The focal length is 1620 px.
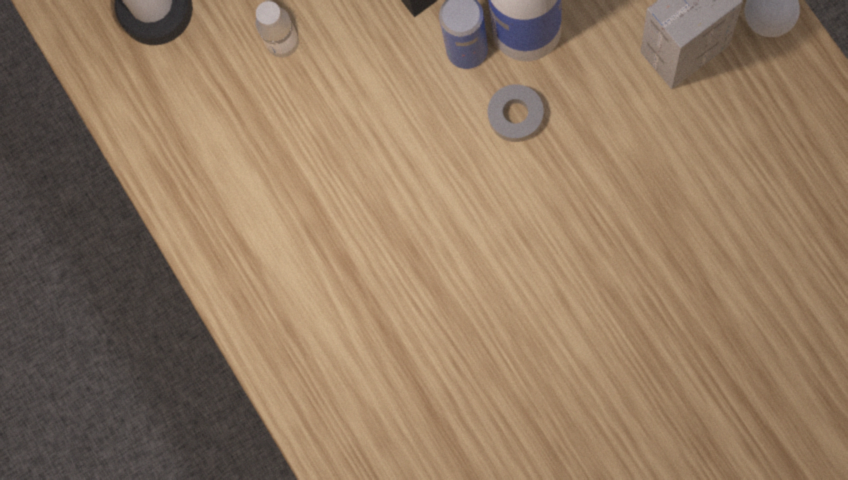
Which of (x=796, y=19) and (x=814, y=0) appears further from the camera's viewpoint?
(x=814, y=0)

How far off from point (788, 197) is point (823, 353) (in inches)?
7.72

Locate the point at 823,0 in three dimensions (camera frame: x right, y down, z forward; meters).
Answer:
(0.676, -0.405, 2.740)

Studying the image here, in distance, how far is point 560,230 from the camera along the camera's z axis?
6.576 feet

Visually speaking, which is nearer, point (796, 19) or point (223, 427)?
point (796, 19)

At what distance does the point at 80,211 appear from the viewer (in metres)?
2.769

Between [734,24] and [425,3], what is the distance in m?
0.390

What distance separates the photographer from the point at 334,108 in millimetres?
2061

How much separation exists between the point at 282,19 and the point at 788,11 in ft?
2.033

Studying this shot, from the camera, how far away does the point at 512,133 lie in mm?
2016

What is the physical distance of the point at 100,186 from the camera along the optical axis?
109.26 inches

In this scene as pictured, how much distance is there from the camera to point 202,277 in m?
2.029

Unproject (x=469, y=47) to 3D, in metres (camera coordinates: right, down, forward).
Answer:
(0.055, -0.235, 1.974)

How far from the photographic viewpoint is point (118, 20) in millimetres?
2077

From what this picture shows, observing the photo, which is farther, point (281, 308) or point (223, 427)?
point (223, 427)

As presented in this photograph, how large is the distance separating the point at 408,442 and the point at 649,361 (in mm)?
308

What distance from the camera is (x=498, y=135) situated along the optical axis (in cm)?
203.1
